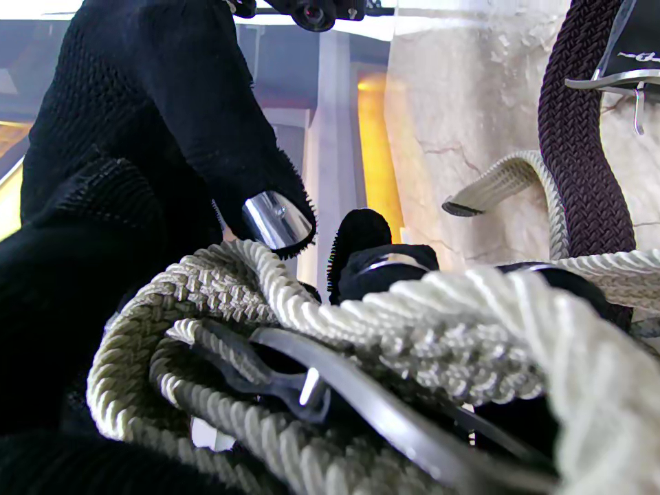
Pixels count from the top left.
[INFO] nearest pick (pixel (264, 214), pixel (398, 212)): pixel (264, 214)
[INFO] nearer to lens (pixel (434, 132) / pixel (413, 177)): pixel (434, 132)
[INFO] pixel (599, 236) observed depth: 16 cm
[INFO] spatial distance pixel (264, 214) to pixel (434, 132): 43 cm
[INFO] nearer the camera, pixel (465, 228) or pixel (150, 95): pixel (150, 95)
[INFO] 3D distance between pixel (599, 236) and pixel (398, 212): 51 cm
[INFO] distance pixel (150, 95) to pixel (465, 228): 33 cm
